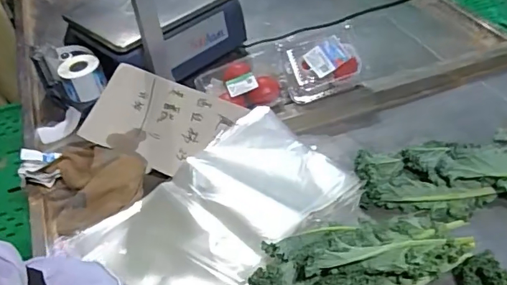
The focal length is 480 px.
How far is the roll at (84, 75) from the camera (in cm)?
105.1
